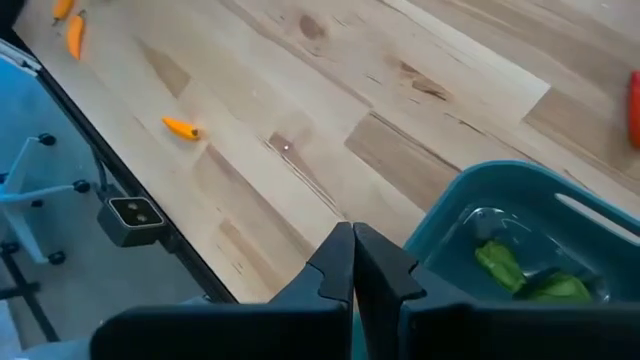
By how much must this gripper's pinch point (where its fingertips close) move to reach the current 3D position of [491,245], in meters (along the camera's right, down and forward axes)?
(0.109, 0.028, 0.125)

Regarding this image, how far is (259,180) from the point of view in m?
0.321

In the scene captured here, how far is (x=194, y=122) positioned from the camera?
35.5 centimetres

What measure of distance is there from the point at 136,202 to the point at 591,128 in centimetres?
41.2

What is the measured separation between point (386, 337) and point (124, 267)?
5.756ft

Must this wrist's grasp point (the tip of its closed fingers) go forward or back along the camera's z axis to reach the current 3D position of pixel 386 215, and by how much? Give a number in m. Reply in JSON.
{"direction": "forward", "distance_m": 0.166}

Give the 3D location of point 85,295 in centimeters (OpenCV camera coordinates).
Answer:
(-119.0, 56.4, 159.0)

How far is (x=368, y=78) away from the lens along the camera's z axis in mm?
290

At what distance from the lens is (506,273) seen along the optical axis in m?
0.225

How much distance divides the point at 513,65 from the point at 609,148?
3.50 inches

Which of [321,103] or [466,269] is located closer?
[466,269]

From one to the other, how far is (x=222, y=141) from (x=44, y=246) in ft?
6.575

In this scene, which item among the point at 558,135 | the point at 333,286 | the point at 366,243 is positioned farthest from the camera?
the point at 558,135

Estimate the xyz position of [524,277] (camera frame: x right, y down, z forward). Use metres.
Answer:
(0.141, 0.068, 0.229)

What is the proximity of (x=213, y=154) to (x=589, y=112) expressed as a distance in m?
0.328

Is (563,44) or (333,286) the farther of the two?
(563,44)

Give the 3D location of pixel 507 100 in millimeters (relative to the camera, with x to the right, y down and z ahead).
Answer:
(140, -63, 250)

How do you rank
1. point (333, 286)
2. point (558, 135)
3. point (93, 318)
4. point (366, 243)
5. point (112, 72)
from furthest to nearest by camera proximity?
point (93, 318) → point (112, 72) → point (558, 135) → point (366, 243) → point (333, 286)

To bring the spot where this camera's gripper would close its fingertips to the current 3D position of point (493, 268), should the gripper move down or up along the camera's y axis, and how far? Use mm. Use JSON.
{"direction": "down", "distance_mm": 43}

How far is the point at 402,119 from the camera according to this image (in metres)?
0.276

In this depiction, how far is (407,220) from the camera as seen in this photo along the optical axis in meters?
0.269

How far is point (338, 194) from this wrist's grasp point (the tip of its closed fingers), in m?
0.182

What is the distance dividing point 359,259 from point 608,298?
221mm

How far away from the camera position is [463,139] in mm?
258

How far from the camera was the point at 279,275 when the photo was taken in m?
0.305

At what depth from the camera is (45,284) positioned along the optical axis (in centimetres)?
170.7

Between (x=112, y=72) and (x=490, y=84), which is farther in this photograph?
(x=112, y=72)
